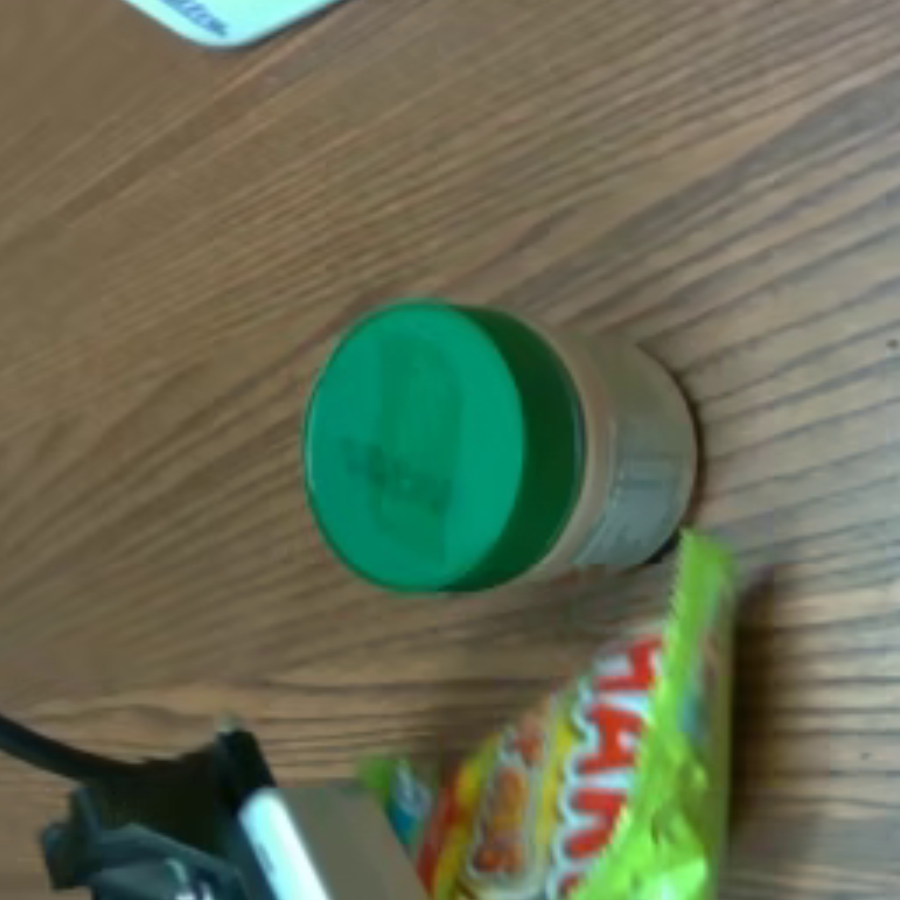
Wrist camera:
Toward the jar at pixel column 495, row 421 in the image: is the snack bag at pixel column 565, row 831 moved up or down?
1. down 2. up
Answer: 2
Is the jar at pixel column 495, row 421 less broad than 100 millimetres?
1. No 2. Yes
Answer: 2
